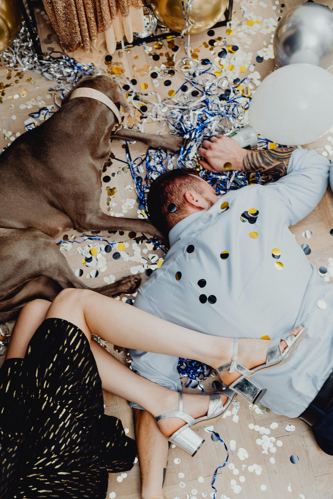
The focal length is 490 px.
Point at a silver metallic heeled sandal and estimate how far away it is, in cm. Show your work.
Location: (270, 363)
Endpoints: (231, 389), (307, 328)
Size in pixels = √((307 − 231)² + (389 − 328)²) = 97 px
True size ≈ 20.0 cm
Distance = focal length × true size / size in pixels = 490 × 20.0 / 97 = 101.0 cm
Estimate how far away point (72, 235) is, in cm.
132.5
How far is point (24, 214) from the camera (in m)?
1.21
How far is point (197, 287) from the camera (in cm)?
103.5
